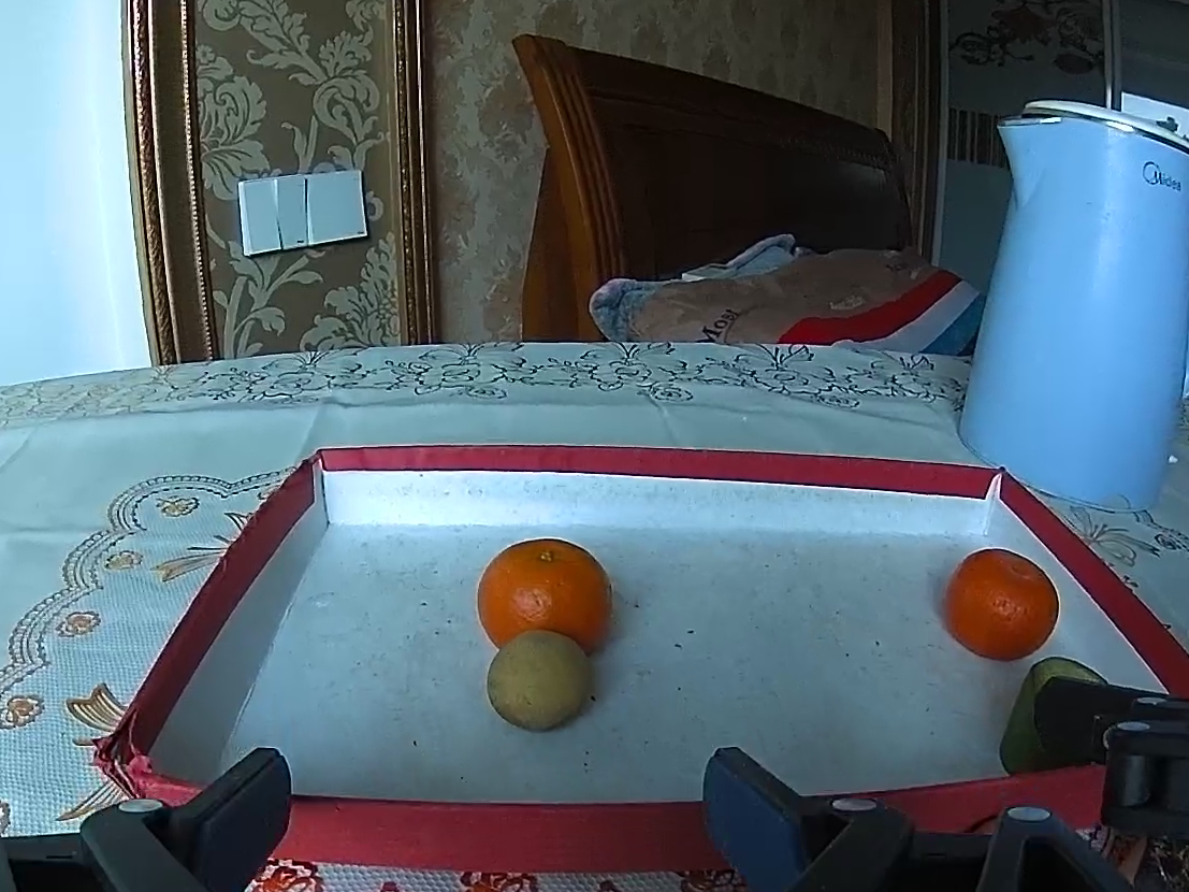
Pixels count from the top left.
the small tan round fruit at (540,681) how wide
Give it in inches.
1.2
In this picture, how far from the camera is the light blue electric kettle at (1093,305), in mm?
343
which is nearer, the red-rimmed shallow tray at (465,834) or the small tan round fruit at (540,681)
red-rimmed shallow tray
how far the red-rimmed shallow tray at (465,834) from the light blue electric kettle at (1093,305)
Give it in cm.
43.4
